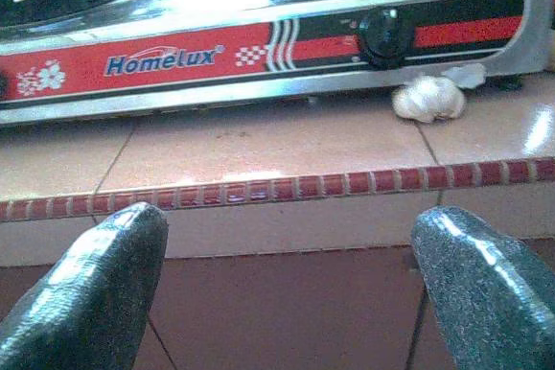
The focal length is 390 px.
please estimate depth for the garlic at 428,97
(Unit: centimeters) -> Roughly 31.6cm from the viewpoint.
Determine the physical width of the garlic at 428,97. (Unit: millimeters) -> Around 38mm, I'd say.
